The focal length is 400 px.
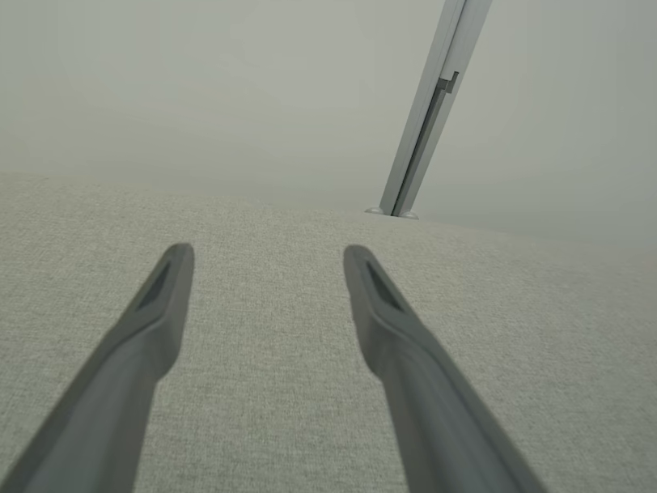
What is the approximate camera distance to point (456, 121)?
70.4 centimetres

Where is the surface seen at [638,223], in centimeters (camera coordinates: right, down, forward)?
(62.8, -4.7, 85.8)

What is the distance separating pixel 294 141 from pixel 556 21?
1.477 ft

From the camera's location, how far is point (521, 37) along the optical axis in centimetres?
63.9

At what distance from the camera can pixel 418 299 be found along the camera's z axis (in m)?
0.320

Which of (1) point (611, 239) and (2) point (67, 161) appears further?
(1) point (611, 239)

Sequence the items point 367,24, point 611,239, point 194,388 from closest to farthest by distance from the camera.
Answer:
point 194,388
point 367,24
point 611,239

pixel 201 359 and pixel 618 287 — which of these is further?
pixel 618 287

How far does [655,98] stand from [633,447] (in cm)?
71.3

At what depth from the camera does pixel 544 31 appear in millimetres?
638

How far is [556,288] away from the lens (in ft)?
1.269

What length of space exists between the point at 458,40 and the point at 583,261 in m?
0.390

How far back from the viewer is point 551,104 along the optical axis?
70.3 centimetres

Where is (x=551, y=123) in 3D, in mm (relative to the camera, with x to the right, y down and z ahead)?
(388, -216, 722)

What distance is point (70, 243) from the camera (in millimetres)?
288

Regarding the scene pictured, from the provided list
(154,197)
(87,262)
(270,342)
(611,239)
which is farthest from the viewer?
(611,239)

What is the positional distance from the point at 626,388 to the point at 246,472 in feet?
0.859

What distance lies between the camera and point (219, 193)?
72.2 centimetres

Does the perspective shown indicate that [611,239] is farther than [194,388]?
Yes

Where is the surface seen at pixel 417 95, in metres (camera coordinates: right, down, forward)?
(0.149, -0.253, 0.673)

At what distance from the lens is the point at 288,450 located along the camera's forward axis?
19.5 centimetres

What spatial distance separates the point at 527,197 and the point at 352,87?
0.410 meters

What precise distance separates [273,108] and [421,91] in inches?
9.81
